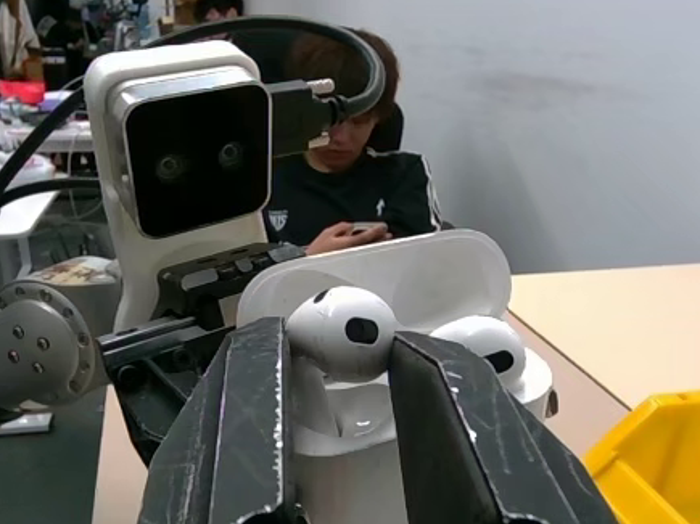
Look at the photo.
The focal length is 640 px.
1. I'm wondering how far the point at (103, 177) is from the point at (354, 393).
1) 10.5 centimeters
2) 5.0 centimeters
1) 10.5 centimeters
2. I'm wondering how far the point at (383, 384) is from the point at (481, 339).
2.1 centimeters
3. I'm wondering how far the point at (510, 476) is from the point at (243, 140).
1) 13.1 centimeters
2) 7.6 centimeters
1) 13.1 centimeters
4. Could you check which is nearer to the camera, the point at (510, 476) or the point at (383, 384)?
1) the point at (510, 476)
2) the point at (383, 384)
1) the point at (510, 476)
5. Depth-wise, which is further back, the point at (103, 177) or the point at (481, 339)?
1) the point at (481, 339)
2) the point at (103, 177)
2) the point at (103, 177)
